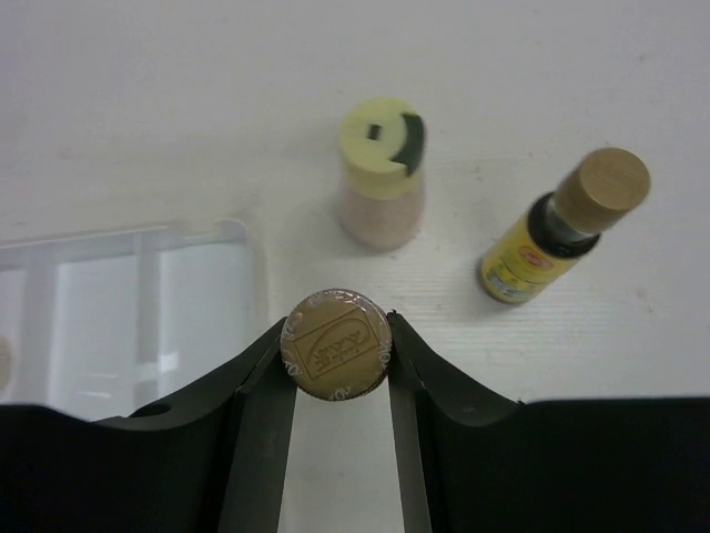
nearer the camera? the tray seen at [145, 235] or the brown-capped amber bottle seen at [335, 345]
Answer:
The brown-capped amber bottle
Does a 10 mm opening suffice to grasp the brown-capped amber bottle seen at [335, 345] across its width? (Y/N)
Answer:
N
